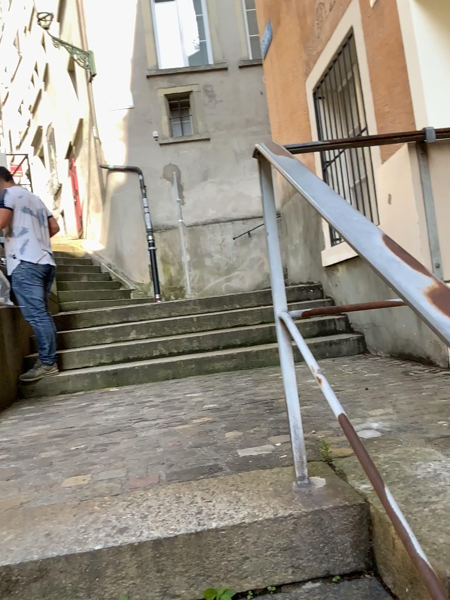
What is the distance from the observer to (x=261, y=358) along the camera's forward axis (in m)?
3.99

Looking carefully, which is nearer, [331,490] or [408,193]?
[331,490]

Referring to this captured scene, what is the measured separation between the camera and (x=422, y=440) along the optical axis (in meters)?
1.59

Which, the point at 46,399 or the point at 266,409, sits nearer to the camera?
the point at 266,409

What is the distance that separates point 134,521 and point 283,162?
902 millimetres

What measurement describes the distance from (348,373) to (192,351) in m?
1.59

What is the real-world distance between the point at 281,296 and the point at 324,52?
358 cm

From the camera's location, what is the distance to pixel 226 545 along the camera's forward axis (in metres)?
1.16

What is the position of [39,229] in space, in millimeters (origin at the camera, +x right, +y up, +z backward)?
(-1405, 532, -3859)

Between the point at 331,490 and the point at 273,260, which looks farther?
the point at 273,260

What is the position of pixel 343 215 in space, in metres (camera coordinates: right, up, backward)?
(0.17, 0.13, -0.76)

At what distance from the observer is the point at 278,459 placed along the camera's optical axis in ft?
5.14

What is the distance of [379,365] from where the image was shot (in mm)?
3159

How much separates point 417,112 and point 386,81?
0.51 metres

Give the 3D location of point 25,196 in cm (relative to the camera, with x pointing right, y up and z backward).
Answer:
(-153, 80, -391)

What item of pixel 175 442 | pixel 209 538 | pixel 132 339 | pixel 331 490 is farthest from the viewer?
pixel 132 339

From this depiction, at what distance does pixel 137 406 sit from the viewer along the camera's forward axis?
2836 mm

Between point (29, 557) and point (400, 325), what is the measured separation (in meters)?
2.72

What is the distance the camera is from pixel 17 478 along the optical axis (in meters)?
1.72

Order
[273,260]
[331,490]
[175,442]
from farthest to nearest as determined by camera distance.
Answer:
[175,442]
[273,260]
[331,490]

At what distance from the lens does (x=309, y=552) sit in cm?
119

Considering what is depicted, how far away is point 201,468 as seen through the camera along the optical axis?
1.55 meters

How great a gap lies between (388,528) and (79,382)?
3.30 m
